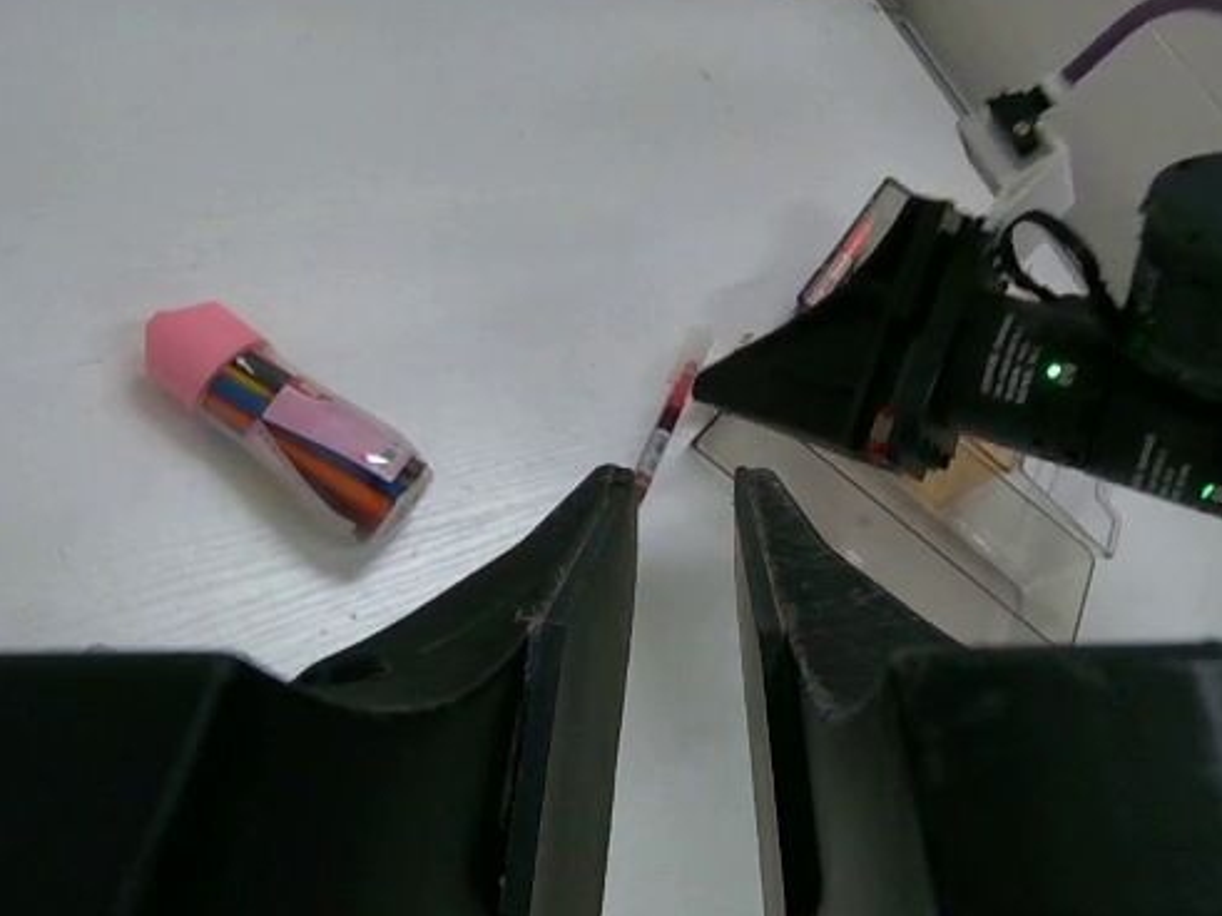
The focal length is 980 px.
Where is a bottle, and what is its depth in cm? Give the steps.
Location: (357, 474)
Edge pixels: (150, 319), (407, 511)
Size in the image = sqrt((407 - 150)**2 + (511 - 319)**2) = 321 px
True size ~ 13.4 cm
Distance from the camera = focal length * true size / size in the image = 980 * 13.4 / 321 = 40.9 cm
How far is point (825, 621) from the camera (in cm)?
8.5
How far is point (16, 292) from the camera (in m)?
0.41
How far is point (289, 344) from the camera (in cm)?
45.5
